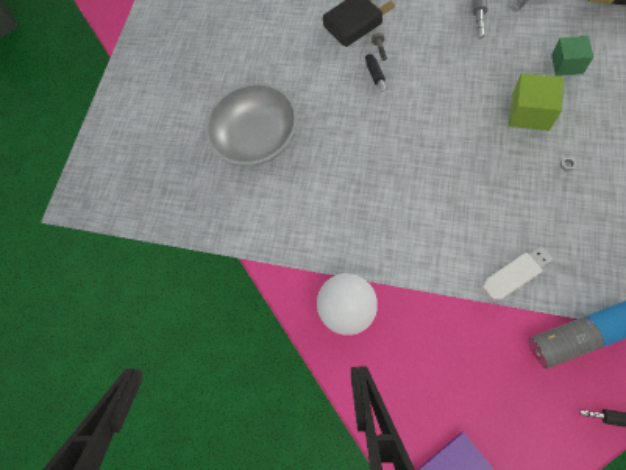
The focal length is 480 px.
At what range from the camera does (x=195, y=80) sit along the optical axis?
45.5 cm

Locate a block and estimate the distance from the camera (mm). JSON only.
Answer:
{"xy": [536, 102], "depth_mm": 367}

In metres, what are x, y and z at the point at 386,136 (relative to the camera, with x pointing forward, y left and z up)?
(0.409, -0.063, 0.085)

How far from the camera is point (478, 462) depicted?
0.320 metres

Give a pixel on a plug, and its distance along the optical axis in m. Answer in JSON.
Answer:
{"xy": [622, 419], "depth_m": 0.318}

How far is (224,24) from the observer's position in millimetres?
473

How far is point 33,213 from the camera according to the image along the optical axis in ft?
4.525

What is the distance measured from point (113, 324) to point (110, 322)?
0.034 ft

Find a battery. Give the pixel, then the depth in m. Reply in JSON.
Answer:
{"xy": [589, 333], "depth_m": 0.323}

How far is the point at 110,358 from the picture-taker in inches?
47.78

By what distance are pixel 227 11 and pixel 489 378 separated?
1.352ft

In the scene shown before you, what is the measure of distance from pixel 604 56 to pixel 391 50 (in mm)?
176

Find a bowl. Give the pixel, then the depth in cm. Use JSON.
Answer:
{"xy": [252, 124], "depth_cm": 42.6}

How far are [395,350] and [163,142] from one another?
27.3 cm

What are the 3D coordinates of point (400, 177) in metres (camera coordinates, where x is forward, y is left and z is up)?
(0.395, -0.072, 0.048)

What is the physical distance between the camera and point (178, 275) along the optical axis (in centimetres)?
125.8

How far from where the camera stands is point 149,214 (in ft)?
1.364

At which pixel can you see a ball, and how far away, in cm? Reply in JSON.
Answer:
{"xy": [347, 303], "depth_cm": 32.7}

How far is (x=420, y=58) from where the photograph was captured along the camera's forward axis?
1.405 ft

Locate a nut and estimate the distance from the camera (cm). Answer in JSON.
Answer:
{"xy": [567, 160], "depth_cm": 37.8}
